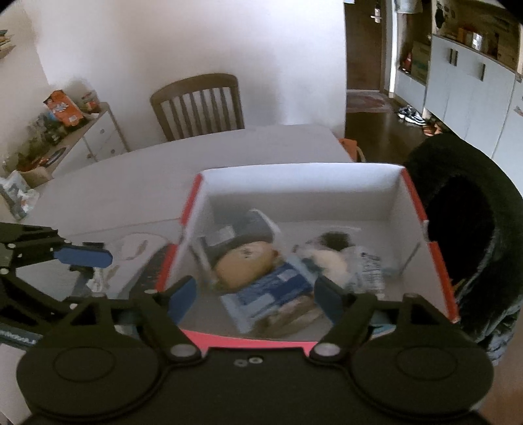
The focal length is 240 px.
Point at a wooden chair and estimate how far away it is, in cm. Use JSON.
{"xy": [199, 105], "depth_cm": 112.7}
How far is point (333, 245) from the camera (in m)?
0.301
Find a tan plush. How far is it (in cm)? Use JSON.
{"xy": [245, 265], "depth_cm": 26.1}
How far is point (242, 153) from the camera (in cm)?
52.6
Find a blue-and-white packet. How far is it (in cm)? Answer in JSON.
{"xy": [278, 291], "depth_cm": 24.4}
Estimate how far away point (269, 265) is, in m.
0.277
